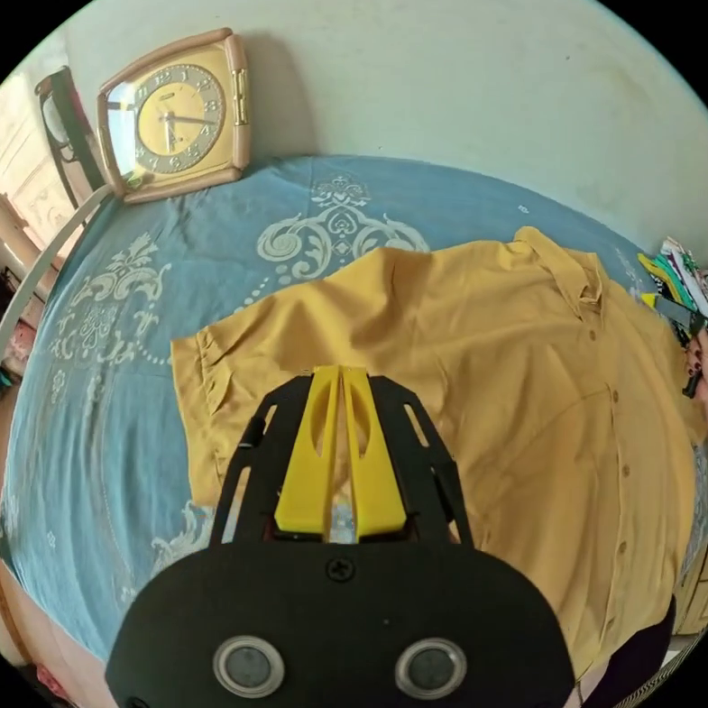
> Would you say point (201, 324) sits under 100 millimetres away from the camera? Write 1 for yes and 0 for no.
0
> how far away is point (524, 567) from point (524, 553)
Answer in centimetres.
roughly 1.8 centimetres
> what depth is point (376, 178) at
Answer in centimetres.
roughly 47.2 centimetres
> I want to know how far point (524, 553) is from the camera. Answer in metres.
roughly 0.176 metres
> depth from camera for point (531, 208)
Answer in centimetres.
roughly 47.4 centimetres
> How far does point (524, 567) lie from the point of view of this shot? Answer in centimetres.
roughly 16.8 centimetres
